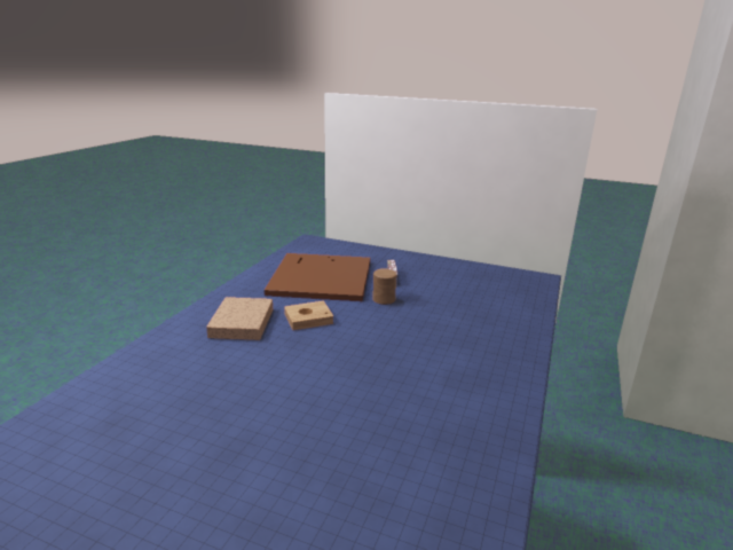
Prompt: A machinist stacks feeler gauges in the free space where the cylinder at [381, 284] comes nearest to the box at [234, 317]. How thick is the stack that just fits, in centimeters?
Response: 17.3 centimeters.

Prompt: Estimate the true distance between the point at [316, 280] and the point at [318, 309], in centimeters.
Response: 12.3 centimeters.

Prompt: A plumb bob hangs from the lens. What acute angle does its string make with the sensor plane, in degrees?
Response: 24°.

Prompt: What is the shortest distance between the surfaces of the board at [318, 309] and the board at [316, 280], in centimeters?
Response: 3.5 centimeters.

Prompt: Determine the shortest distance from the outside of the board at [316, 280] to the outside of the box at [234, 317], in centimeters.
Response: 4.8 centimeters.

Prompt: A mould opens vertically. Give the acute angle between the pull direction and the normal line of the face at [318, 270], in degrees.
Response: 0°.

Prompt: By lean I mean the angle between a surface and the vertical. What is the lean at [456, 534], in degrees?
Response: 90°.

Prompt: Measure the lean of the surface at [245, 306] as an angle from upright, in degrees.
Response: 90°.

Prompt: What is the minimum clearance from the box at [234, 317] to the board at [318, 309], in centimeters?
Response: 2.2 centimeters.

